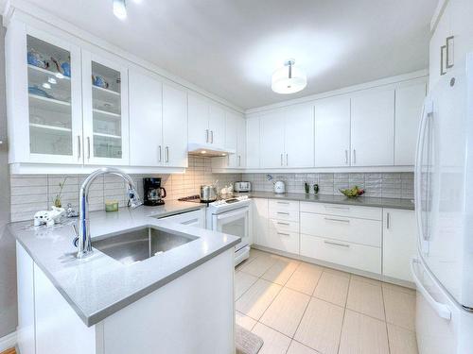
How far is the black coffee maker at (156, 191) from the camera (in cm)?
212.5
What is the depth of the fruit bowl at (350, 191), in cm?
253.3
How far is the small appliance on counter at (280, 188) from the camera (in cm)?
313.1
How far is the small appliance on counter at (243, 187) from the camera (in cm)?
343.8
